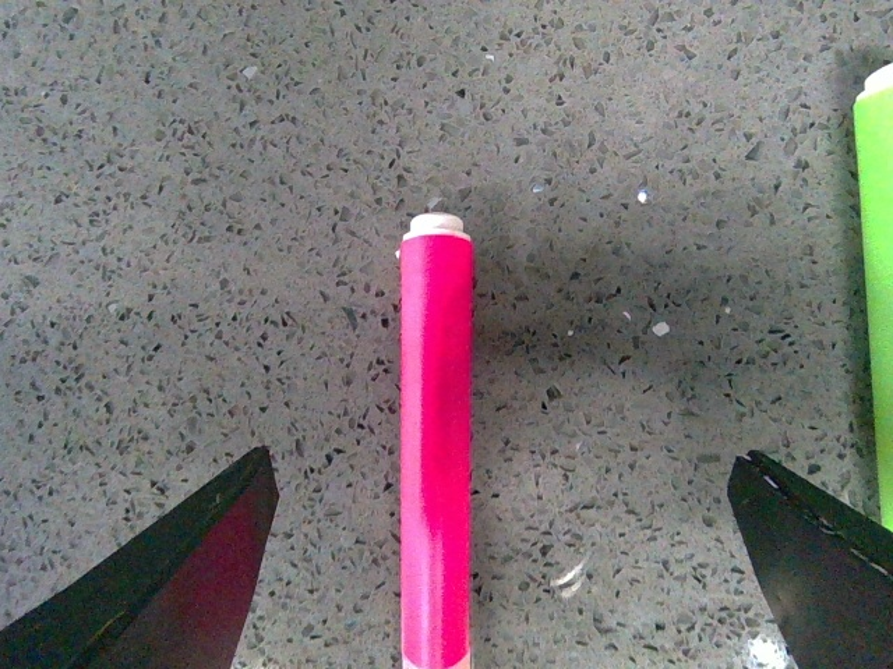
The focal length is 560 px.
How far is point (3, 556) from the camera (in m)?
0.141
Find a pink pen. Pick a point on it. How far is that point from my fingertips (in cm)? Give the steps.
Where the fingertips would meet: at (490, 466), depth ≈ 10.0 cm
Pink pen: at (436, 250), depth ≈ 11.5 cm
Forward = object depth - fingertip depth = 11.5 - 10.0 = 1.5 cm
Right of the fingertips ≈ -1.0 cm
Down from the fingertips ≈ -4.1 cm
Straight-line distance = √(forward² + right² + down²) = √(1.5² + (-1.0)² + (-4.1)²) = 4.5 cm
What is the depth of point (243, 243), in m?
0.134
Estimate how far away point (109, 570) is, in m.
0.069
